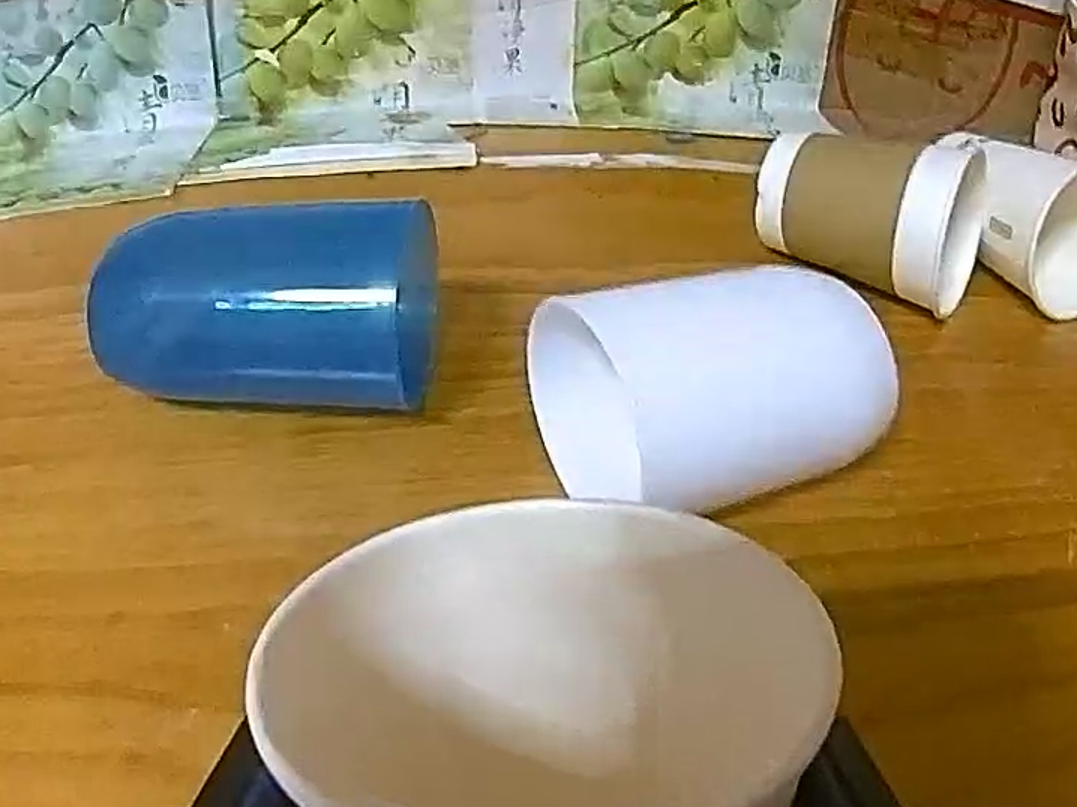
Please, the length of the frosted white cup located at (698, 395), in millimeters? approx. 104 mm
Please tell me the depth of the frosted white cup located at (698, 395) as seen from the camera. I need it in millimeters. approx. 223 mm
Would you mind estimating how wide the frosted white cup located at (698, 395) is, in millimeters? approx. 60 mm
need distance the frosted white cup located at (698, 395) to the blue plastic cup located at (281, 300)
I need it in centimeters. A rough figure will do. approx. 12 cm
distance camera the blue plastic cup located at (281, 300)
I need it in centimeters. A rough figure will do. approx. 25 cm
